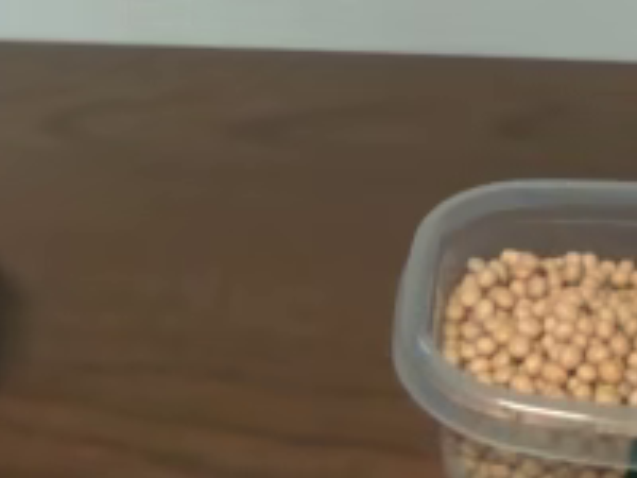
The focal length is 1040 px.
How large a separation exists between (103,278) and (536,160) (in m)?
0.211

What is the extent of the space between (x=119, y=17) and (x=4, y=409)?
1.041ft

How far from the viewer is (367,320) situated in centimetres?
40.5

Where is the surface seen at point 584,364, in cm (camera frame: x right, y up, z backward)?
(7.3, -3.4, -28.0)

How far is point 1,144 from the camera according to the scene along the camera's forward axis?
0.557 metres

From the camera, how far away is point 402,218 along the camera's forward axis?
465mm

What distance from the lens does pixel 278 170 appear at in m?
0.511

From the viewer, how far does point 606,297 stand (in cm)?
30.6

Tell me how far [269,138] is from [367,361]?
18.7 cm

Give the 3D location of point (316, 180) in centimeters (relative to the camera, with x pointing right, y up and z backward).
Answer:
(0.1, 2.9, -49.9)

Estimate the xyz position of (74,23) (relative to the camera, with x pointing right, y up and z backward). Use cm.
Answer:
(-14.6, 13.1, -63.9)

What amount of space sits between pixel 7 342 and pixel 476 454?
8.44 inches

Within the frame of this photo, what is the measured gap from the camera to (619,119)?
0.527m

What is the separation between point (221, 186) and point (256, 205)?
2.6 centimetres

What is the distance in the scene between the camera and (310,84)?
592 millimetres

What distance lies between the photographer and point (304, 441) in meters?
0.352

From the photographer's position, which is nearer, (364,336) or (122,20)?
(364,336)

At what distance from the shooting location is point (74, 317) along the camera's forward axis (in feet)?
1.386

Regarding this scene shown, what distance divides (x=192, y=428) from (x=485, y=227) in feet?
0.403
